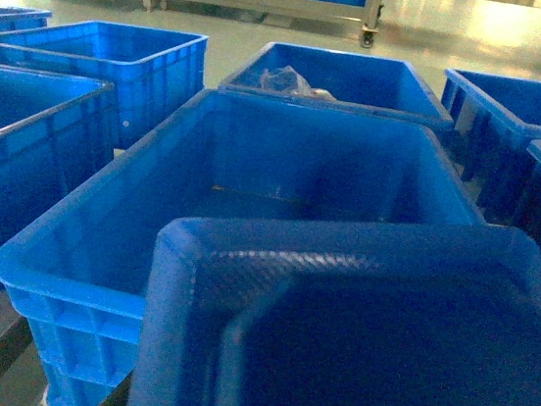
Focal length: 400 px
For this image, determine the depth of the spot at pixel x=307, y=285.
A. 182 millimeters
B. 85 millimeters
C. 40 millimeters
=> B.
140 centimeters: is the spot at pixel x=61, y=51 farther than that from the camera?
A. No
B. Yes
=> A.
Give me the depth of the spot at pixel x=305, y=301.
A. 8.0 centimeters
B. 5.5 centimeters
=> A.
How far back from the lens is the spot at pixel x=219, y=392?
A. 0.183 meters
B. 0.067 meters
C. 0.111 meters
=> B.
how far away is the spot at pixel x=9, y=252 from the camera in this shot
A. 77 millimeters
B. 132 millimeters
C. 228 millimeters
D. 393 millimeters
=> C.
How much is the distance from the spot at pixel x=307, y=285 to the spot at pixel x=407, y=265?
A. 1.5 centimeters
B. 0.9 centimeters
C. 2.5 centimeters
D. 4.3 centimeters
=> C.
